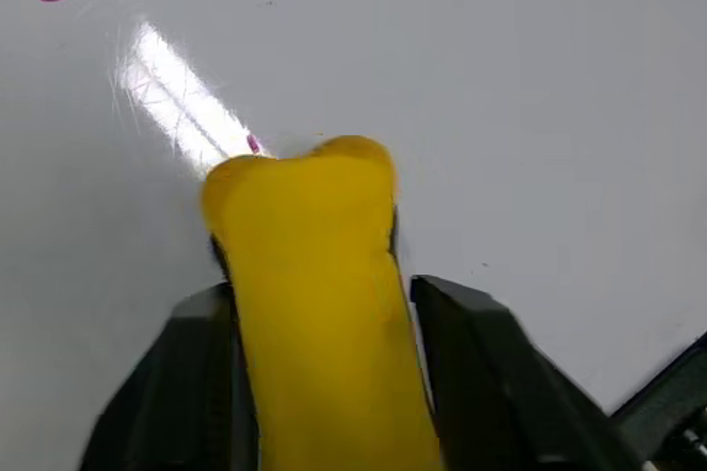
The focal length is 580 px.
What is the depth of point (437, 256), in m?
0.12
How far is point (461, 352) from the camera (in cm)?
8.1
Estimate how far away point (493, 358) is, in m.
0.07
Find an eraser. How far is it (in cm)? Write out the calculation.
Pixel: (329, 340)
Edge pixels: (246, 366), (413, 335)
Span in pixels = √((413 - 246)² + (366 - 335)²) = 170 px
Real span ≈ 3.0 cm
Depth = focal length · real span / span in pixels = 580 · 3.0 / 170 = 10.2 cm
